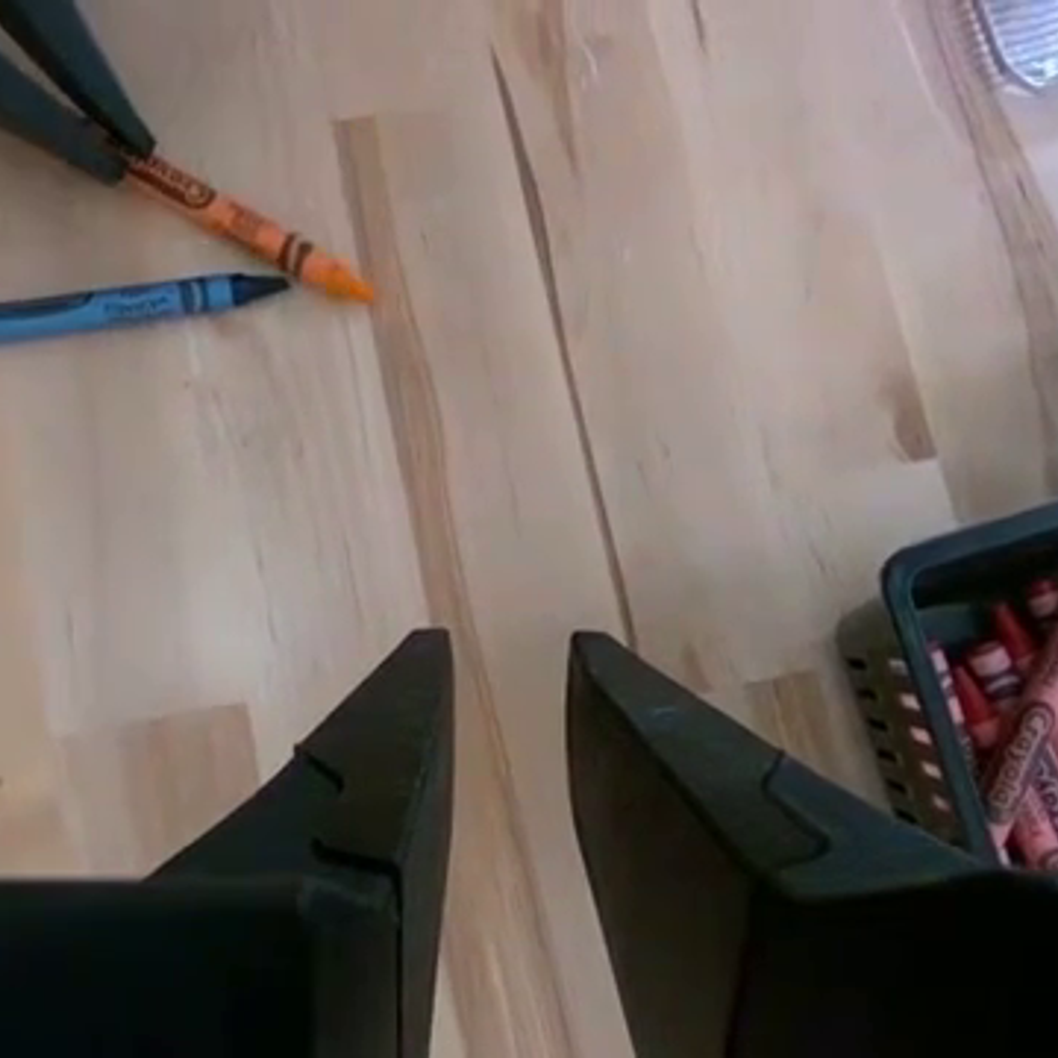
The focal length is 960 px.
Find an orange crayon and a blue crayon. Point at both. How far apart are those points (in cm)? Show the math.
Orange crayon: at (277, 245), depth ~ 22.5 cm
Blue crayon: at (48, 318), depth ~ 22.0 cm
Offset across the image ~ 5.5 cm
Depth offset = 22.5 - 22.0 = 0.5 cm
Straight-line distance = sqrt(offset across the image**2 + depth offset**2) = sqrt(5.5**2 + 0.5**2) = 5.5 cm
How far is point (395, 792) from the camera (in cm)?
6.8
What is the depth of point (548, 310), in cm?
23.3
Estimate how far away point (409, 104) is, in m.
0.24
